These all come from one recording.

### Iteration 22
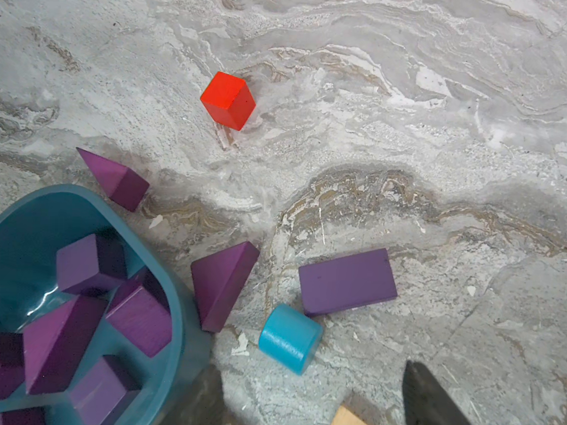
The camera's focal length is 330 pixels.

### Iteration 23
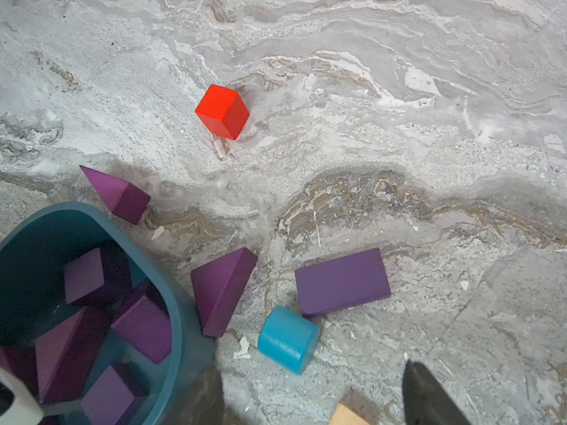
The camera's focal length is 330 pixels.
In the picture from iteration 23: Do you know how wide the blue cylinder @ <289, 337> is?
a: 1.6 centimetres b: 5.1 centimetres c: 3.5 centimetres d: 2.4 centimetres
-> c
